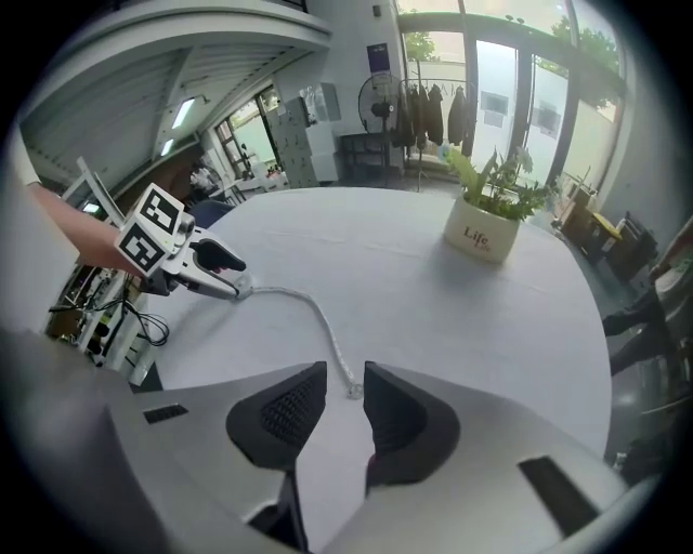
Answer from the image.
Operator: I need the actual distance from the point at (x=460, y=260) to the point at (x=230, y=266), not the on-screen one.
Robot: 395 millimetres
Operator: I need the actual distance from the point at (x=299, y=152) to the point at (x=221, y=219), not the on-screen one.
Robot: 3044 millimetres
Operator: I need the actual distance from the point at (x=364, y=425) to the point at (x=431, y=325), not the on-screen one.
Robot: 139 millimetres
